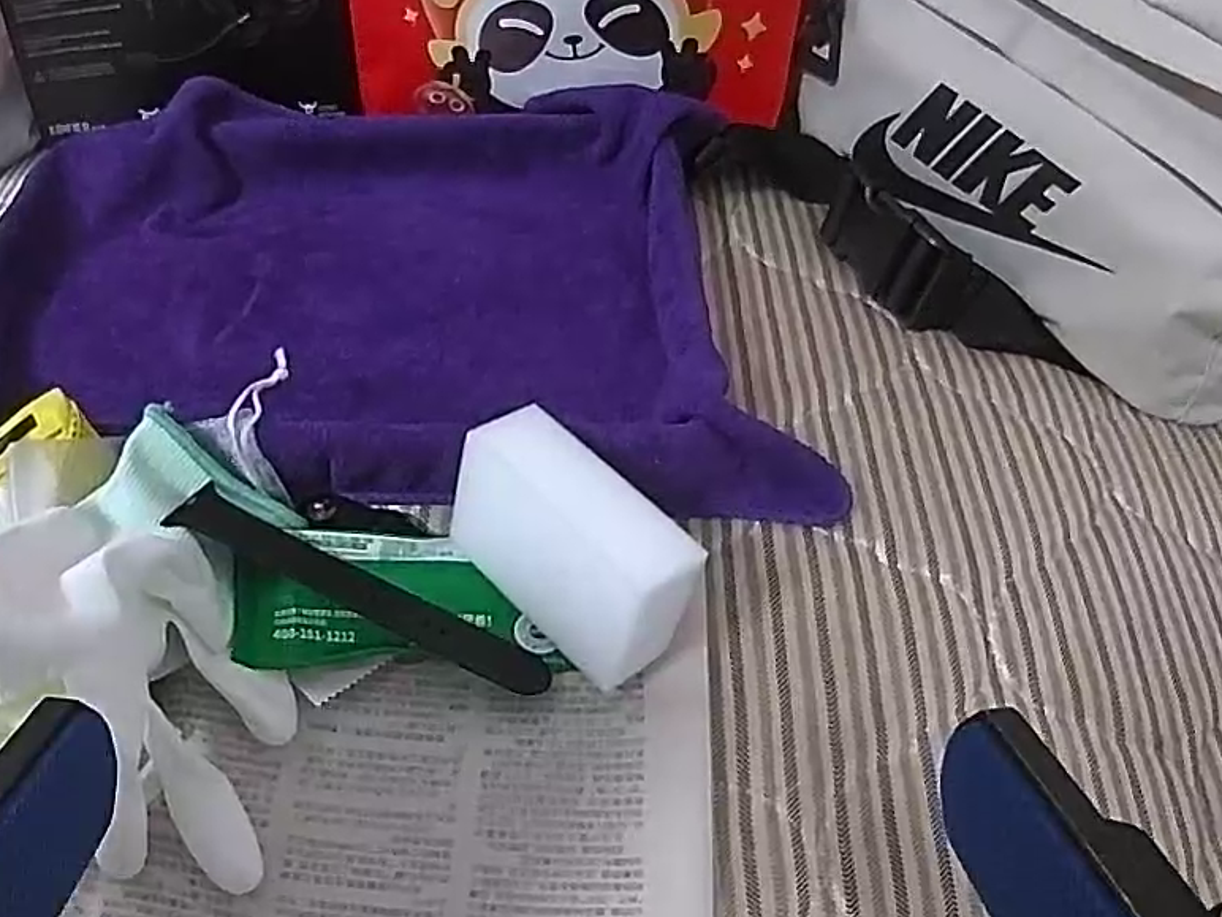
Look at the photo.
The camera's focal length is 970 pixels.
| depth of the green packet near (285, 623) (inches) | 12.0 |
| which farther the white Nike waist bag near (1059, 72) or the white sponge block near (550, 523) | white Nike waist bag |
